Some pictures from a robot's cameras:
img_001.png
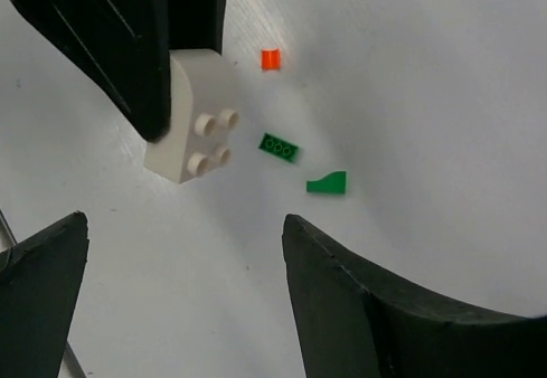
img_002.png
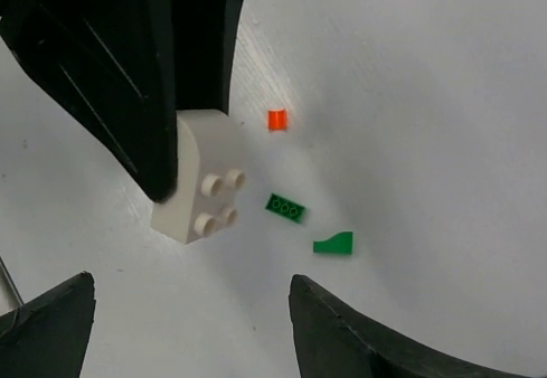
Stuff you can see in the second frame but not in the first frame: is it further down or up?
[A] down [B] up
B
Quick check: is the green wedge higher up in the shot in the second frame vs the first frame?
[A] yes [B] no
B
